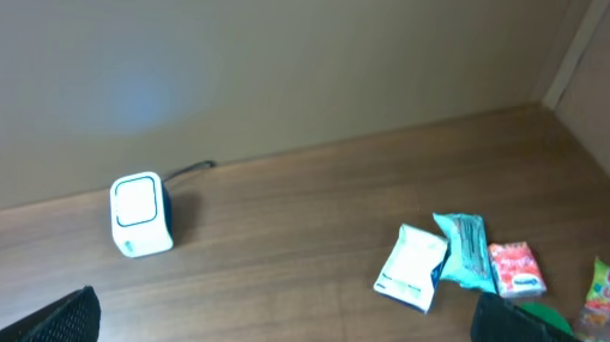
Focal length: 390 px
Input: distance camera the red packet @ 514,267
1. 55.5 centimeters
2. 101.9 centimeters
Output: 1.
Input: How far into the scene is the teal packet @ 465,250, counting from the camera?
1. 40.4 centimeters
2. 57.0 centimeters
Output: 2.
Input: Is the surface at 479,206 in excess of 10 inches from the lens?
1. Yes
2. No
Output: 1.
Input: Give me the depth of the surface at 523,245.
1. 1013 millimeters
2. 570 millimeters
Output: 2.
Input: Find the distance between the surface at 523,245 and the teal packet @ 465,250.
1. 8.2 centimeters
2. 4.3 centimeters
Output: 1.
